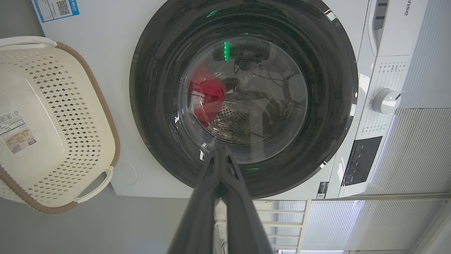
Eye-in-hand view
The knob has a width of 2.2 inches.
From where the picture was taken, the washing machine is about 14.6 inches away.
